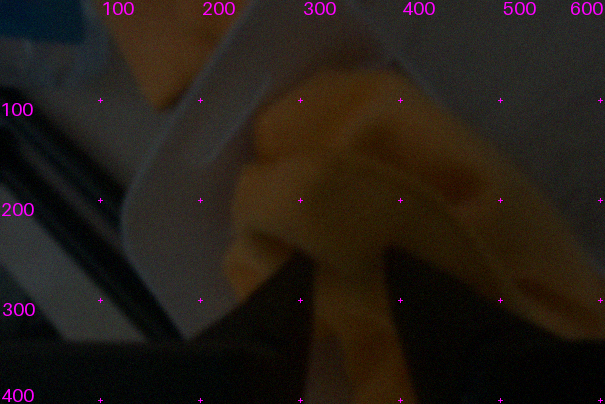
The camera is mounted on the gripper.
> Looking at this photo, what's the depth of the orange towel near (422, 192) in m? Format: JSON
{"answer_m": 0.098}
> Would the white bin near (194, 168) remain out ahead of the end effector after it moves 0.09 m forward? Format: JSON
{"answer": false}
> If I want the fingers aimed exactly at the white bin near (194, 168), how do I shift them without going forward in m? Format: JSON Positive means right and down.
{"right_m": -0.067, "down_m": -0.013}
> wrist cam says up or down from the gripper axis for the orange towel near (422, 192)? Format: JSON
{"answer": "up"}
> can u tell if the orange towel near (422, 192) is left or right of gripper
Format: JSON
{"answer": "right"}
